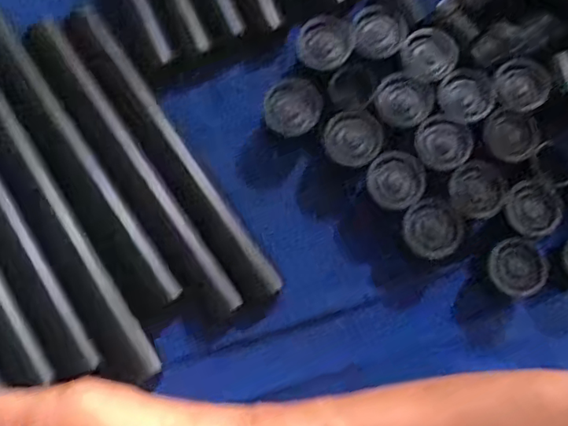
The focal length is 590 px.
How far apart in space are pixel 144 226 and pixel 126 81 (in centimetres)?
9.4

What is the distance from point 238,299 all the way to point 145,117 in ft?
0.41

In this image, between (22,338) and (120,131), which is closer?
(22,338)

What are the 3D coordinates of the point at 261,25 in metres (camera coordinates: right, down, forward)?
(-0.014, -0.121, 0.380)

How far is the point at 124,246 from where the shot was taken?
34.6 centimetres

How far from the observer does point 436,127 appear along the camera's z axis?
14.21 inches

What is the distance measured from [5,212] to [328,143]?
194 mm

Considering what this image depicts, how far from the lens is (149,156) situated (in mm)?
359

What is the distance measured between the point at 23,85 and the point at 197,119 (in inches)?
4.33

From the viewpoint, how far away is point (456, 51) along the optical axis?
0.37 metres

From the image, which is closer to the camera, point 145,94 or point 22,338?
point 22,338

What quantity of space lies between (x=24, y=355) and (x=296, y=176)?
0.605ft

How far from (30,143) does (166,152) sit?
82mm

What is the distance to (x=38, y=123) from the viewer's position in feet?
1.18

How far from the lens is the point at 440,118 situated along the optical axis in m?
0.36

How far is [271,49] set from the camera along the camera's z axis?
0.37 meters

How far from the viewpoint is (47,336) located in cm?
33.1

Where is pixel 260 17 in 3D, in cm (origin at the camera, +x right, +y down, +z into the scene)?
(-1.5, -12.6, 38.2)

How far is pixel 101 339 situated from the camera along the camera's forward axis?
0.33 meters

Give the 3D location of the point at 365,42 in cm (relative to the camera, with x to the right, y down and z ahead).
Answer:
(5.1, -10.8, 37.2)
